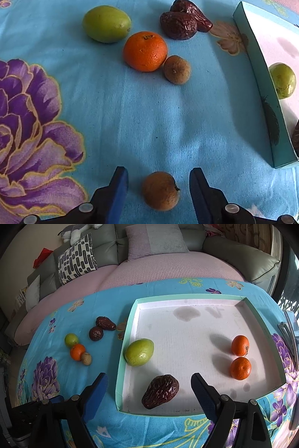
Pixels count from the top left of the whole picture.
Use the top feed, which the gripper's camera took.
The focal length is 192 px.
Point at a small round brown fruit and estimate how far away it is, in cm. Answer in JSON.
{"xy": [160, 190], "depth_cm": 11.5}
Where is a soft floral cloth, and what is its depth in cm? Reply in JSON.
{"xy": [122, 120], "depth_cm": 14.6}
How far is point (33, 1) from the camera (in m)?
0.183
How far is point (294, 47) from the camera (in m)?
0.258
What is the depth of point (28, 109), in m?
0.133
